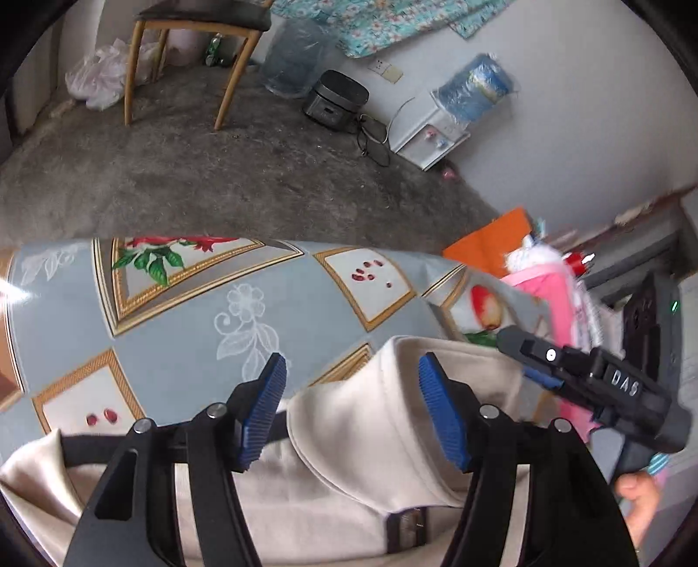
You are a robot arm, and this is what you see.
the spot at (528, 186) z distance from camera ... 1561 millimetres
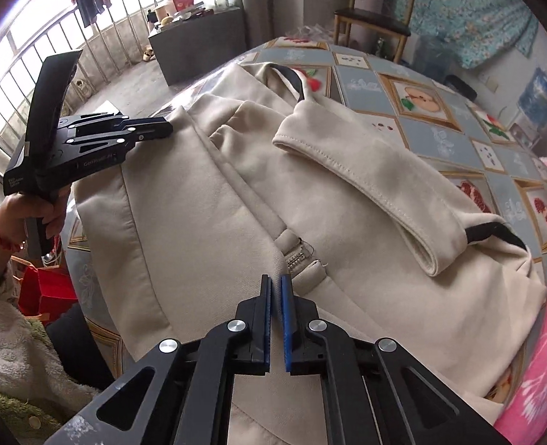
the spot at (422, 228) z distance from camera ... 138 millimetres
